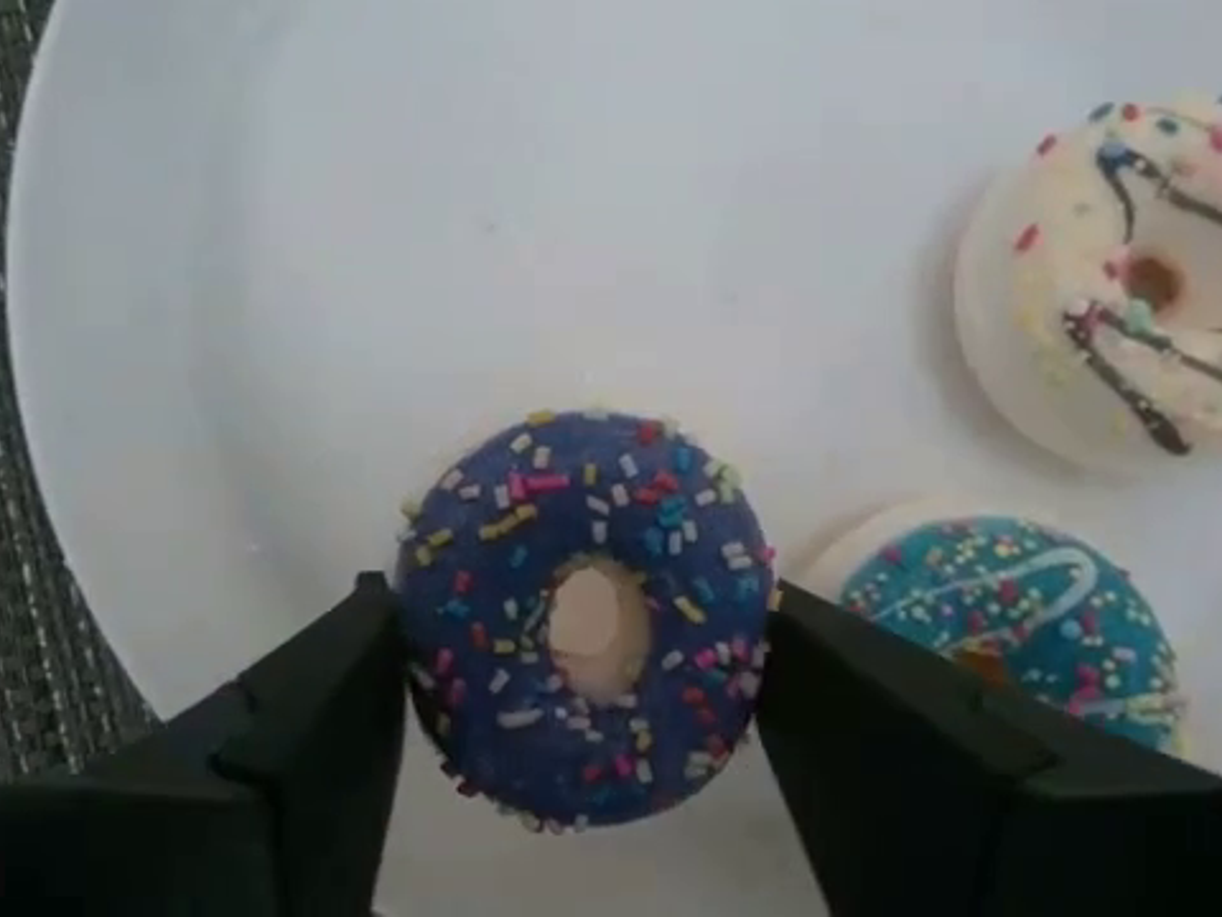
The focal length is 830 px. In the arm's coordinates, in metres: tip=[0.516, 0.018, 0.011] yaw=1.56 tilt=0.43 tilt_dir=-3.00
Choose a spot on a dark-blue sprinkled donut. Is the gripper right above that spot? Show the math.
Dark-blue sprinkled donut: pixel (586, 615)
Spot straight below the gripper: (581, 605)
Offset right in the image ≈ 0.000 m
Offset up in the image ≈ 0.001 m
Image right, in the arm's axes = (cos(yaw), sin(yaw)) = (cos(1.56), sin(1.56)) = (0.011, 1.000)
Image up, in the arm's axes = (-sin(yaw), cos(yaw)) = (-1.000, 0.011)
Move = offset right × image right + offset up × image up = 0.000 × (0.011, 1.000) + 0.001 × (-1.000, 0.011) = (-0.001, 0.000) m
Goal = tip + move = (0.516, 0.018) + (-0.001, 0.000) = (0.515, 0.018) m
Distance to move = √((-0.001)² + 0.000²) = 0.001 m
Lined up (within 0.02 m)? 0.001 < 0.02, so yes
